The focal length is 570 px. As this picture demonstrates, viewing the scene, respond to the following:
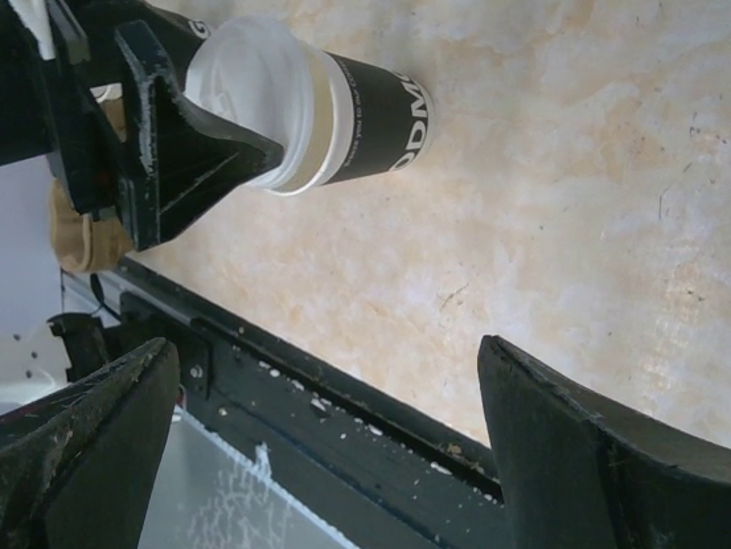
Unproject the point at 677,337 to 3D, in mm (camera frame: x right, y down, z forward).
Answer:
(164, 33, 307)

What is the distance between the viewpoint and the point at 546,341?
1.170 feet

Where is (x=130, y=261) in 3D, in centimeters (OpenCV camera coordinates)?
(-30.0, -1.7, 71.6)

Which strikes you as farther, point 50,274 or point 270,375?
point 50,274

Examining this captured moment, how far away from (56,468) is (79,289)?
83.3 centimetres

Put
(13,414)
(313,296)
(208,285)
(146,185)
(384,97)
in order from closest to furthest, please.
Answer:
(13,414)
(146,185)
(384,97)
(313,296)
(208,285)

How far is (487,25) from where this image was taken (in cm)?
34.7

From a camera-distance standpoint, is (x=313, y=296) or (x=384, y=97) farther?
(x=313, y=296)

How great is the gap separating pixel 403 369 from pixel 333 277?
9.6 cm

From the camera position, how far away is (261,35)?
0.911ft

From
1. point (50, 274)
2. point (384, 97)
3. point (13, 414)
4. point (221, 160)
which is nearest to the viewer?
point (13, 414)

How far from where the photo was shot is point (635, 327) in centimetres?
32.0

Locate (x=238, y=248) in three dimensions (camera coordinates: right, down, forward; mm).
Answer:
(-124, -26, 552)

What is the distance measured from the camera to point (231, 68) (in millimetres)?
288

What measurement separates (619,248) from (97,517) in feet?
0.966

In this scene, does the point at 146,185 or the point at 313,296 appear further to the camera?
the point at 313,296

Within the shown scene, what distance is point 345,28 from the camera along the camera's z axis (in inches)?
16.51

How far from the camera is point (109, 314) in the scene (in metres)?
0.739

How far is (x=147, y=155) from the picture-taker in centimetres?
20.0

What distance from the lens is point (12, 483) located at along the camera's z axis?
7.1cm

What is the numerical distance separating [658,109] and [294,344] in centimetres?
34.6

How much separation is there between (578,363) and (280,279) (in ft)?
0.888

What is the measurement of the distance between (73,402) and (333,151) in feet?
0.747
